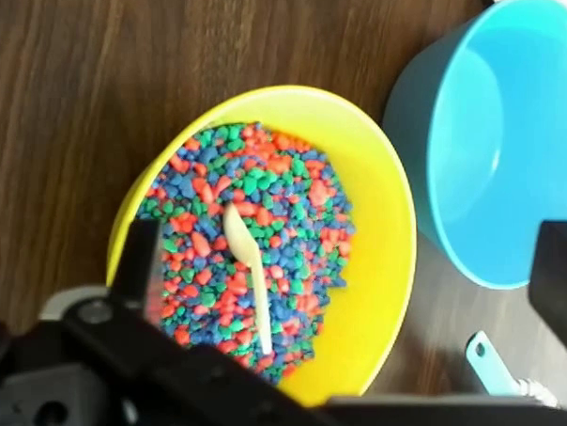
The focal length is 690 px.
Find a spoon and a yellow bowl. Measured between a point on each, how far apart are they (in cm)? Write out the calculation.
Spoon: at (242, 244), depth ≈ 31.1 cm
Yellow bowl: at (309, 113), depth ≈ 32.5 cm
Gap across the image ≈ 6.8 cm
Depth gap = 32.5 - 31.1 = 1.4 cm
Distance = √(gap across the image² + depth gap²) = √(6.8² + 1.4²) = 6.9 cm
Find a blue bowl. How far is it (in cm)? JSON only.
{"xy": [497, 103], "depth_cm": 47.7}
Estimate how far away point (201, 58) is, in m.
0.351
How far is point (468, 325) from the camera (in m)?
0.506
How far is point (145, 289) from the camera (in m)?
0.127
